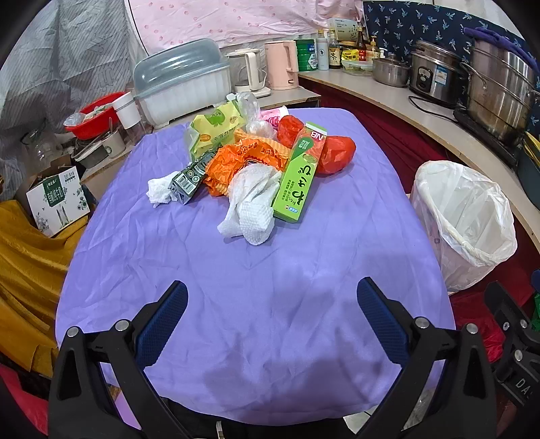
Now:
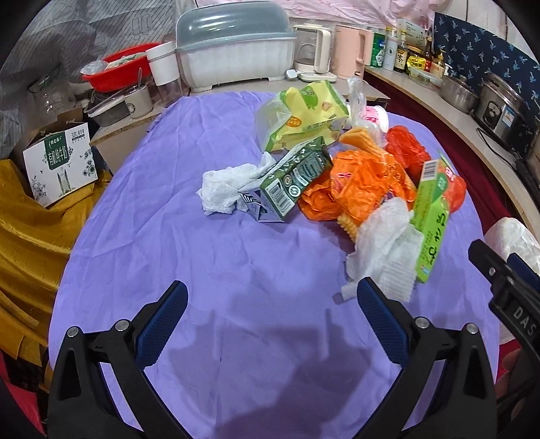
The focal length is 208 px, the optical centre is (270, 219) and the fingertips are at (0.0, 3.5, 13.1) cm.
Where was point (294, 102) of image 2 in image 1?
[201, 124]
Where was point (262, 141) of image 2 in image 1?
[189, 156]
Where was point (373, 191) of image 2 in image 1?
[231, 164]
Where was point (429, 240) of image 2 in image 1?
[291, 186]
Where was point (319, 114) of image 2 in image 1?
[227, 127]
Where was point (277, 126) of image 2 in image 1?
[192, 144]
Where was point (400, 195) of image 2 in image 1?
[271, 163]
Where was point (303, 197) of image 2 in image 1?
[205, 182]
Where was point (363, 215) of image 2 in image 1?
[227, 180]
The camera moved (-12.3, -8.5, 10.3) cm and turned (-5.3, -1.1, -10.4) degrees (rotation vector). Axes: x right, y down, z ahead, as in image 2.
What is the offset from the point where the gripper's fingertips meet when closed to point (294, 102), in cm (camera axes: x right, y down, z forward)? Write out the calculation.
In image 1: (201, 124)
Lens distortion: too large to triangulate
Estimated depth: about 24.3 cm
Right of the camera: about 3.1 cm
Down from the camera: about -15.5 cm
From the fingertips = (right, down, depth) - fingertips = (3.1, -15.5, 24.3) - (0.0, 3.5, 13.1) = (3.1, -19.0, 11.2) cm
Between the fingers? no
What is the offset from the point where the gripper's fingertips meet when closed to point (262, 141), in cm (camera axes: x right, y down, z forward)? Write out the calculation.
In image 1: (189, 156)
Lens distortion: too large to triangulate
Estimated depth: about 29.2 cm
Right of the camera: about -1.3 cm
Down from the camera: about -11.4 cm
From the fingertips = (right, down, depth) - fingertips = (-1.3, -11.4, 29.2) - (0.0, 3.5, 13.1) = (-1.3, -14.9, 16.1) cm
Between the fingers? no
